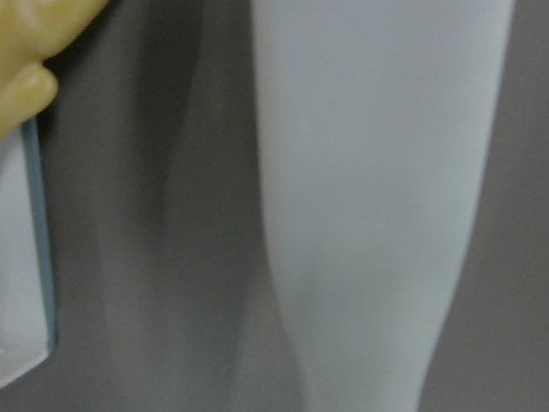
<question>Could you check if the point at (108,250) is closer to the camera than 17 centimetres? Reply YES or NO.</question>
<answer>NO</answer>
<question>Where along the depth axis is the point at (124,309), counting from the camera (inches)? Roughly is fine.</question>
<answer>10</answer>
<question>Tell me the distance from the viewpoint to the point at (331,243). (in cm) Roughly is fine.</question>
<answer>17</answer>
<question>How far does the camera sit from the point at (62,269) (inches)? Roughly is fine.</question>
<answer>10</answer>
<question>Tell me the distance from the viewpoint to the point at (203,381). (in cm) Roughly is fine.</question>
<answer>27</answer>
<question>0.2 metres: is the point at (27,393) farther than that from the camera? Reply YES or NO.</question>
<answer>YES</answer>
